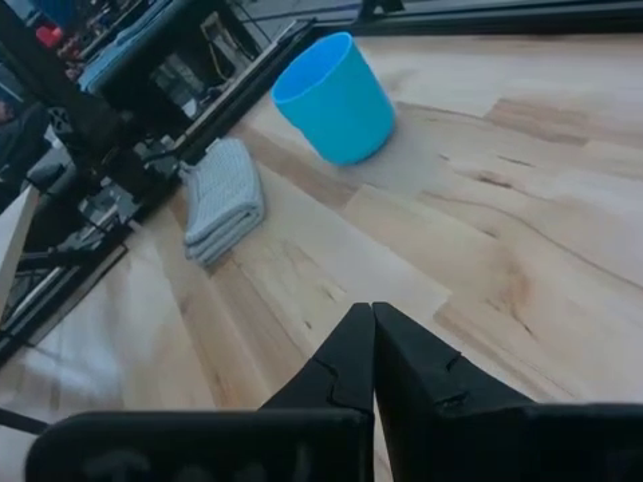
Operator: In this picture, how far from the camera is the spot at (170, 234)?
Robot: Close to 581 mm.
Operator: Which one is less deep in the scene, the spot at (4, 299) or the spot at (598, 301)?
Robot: The spot at (598, 301) is closer.
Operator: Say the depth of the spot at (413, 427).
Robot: Roughly 70 mm from the viewpoint.
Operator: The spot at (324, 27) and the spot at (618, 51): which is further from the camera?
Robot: I'd go with the spot at (324, 27).
